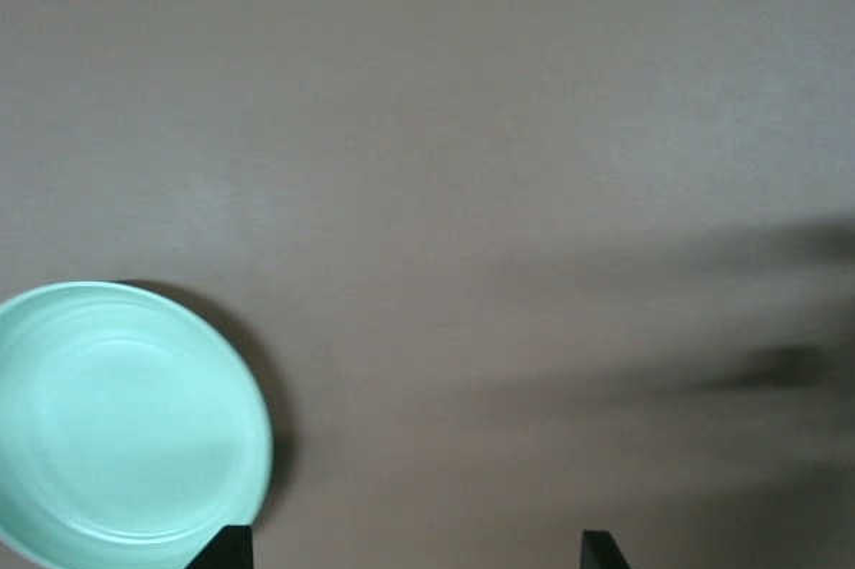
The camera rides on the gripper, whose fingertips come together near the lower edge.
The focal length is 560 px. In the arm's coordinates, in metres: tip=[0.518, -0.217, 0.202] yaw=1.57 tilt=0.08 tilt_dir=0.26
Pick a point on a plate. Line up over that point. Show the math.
Plate: pixel (119, 418)
Where the gripper would land: (430, 394)
Gap right in the picture ≈ -0.203 m
Gap up in the picture ≈ -0.009 m
Picture right, in the arm's axes = (cos(yaw), sin(yaw)) = (cos(1.57), sin(1.57)) = (0.001, 1.000)
Picture up, in the arm's axes = (-sin(yaw), cos(yaw)) = (-1.000, 0.001)
Move = gap right × picture right + gap up × picture up = -0.203 × (0.001, 1.000) + (-0.009) × (-1.000, 0.001) = (0.009, -0.203) m
Goal = tip + move = (0.518, -0.217) + (0.009, -0.203) = (0.527, -0.420) m
Length of the move = √(0.009² + (-0.203)²) = 0.203 m
Lined up before the move (within 0.02 m)? 0.203 ≥ 0.02, so no
